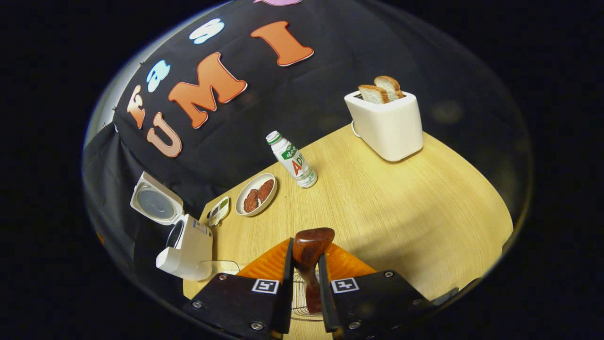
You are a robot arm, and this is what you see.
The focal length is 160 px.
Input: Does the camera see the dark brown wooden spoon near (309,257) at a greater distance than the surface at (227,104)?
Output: no
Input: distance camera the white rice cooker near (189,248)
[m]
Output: 0.310 m
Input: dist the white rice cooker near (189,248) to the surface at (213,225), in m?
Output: 0.247 m
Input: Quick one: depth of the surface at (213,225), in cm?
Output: 55.3 cm
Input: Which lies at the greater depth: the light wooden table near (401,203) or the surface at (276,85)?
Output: the surface at (276,85)
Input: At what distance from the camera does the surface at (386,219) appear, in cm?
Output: 23.2 cm
